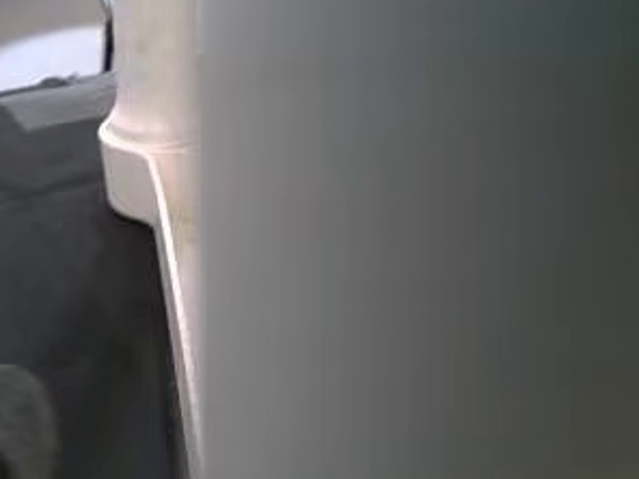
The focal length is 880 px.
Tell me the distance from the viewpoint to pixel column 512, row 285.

Looks like 3.7 in.

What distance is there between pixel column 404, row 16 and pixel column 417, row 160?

I get 0.6 in.

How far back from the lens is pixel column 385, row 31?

I'd say 3.7 in.

